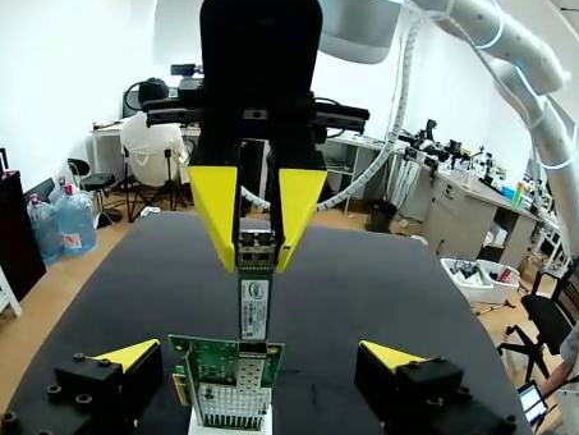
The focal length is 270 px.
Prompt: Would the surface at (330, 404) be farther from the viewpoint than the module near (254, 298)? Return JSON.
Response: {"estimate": true}

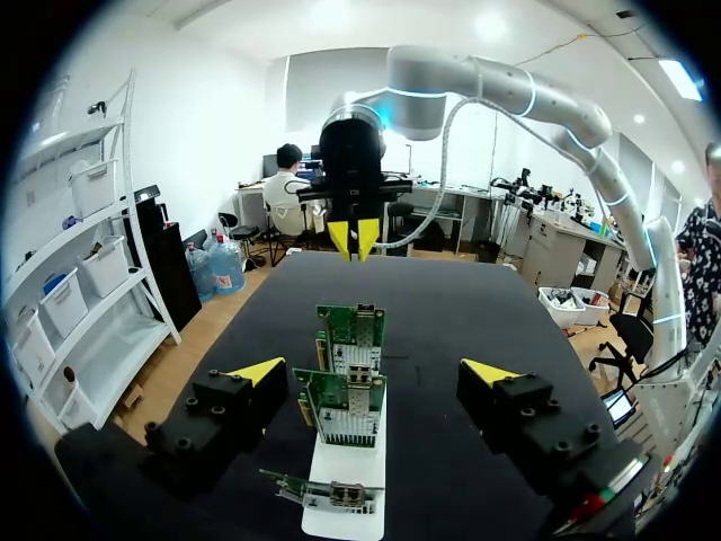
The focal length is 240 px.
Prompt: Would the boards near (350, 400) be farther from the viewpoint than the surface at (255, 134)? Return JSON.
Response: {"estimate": false}

